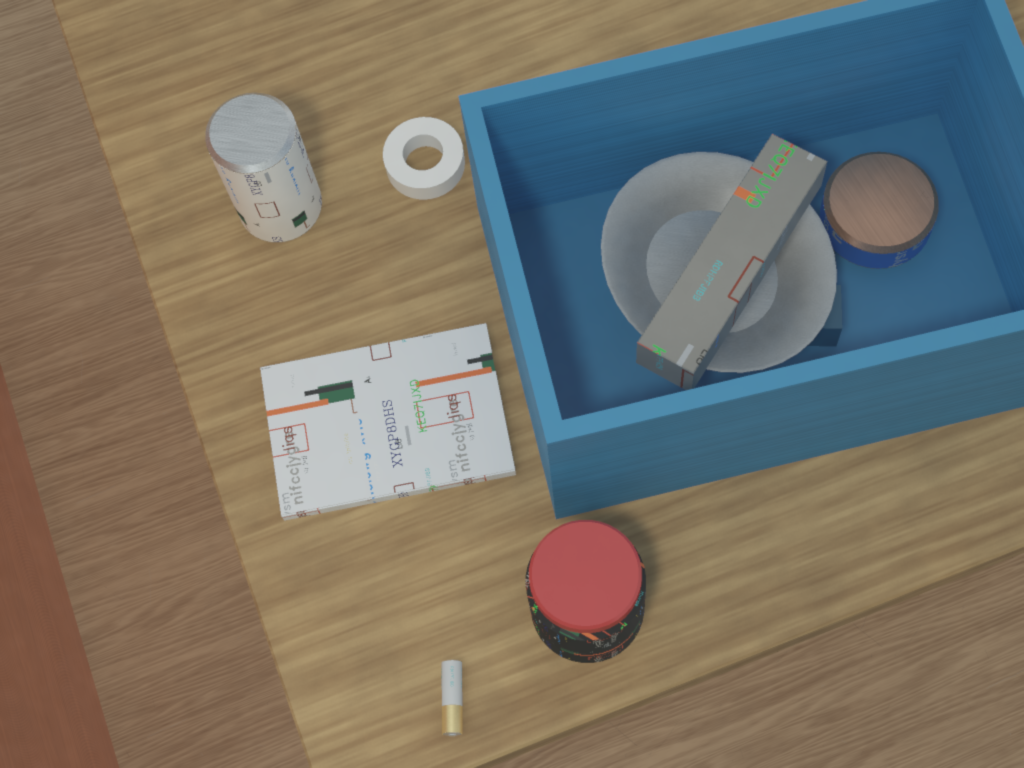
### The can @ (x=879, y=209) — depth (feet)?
About 4 ft

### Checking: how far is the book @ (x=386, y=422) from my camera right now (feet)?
About 4 ft

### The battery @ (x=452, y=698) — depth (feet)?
About 4 ft

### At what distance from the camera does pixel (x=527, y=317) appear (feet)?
About 4 ft

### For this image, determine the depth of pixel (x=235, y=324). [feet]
About 4 ft

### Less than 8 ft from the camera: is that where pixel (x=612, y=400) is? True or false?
True

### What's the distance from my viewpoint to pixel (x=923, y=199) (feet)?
About 4 ft

